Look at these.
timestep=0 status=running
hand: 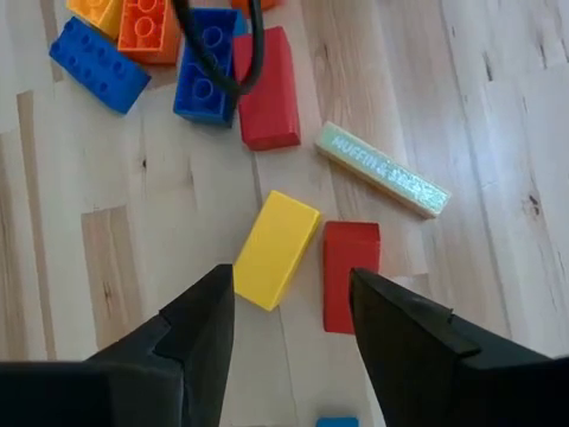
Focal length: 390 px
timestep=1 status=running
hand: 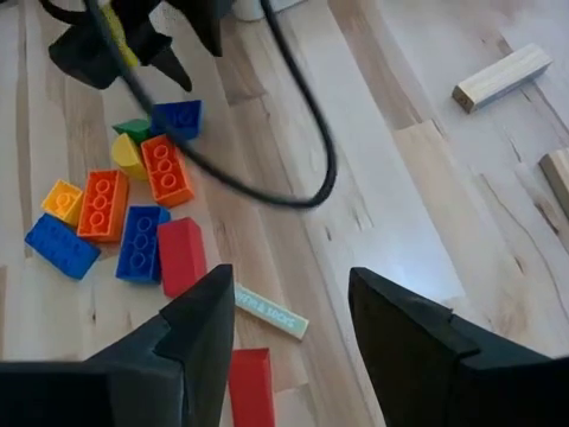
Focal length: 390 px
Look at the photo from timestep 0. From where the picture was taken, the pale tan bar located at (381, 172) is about 202mm away.
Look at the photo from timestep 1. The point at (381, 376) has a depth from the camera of 86mm.
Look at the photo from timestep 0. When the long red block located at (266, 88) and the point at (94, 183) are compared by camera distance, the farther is the point at (94, 183).
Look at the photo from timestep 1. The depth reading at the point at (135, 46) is 259mm.
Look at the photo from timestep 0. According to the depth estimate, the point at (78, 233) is 262mm from the camera.
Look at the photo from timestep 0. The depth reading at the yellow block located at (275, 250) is 205mm.
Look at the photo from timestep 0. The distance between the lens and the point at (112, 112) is 261mm.
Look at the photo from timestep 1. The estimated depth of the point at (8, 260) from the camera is 351mm.
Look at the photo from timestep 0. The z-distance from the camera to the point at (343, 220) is 229mm.
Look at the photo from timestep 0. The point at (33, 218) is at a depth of 269mm.
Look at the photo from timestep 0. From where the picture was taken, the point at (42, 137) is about 270mm away.
